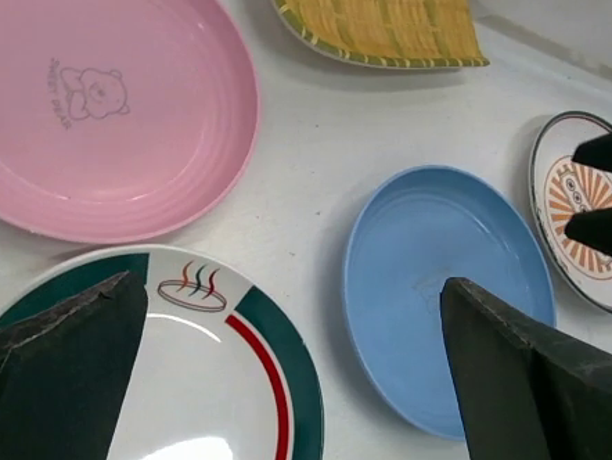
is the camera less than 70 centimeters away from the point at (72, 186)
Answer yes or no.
Yes
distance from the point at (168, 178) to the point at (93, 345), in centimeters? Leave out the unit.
23.3
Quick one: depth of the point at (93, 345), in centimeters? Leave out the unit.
11.9
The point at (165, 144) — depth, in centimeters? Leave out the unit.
34.5
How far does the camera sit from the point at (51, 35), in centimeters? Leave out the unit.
32.8
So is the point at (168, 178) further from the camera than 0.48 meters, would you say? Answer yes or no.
No
